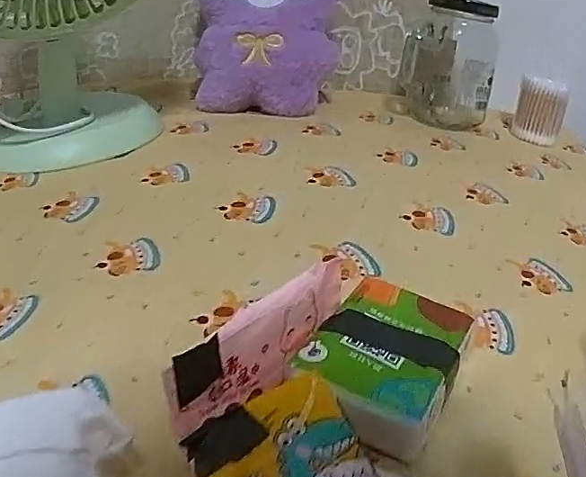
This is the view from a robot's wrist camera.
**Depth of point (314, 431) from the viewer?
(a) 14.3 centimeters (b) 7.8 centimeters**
a

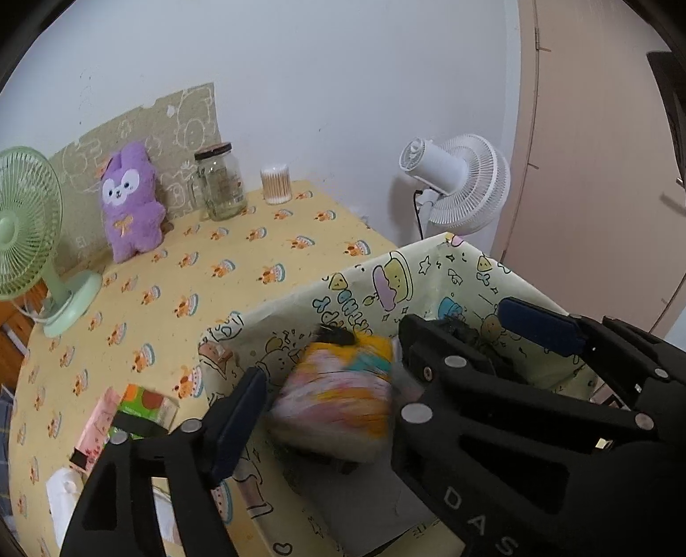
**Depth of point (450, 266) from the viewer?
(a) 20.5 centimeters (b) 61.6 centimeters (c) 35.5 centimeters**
a

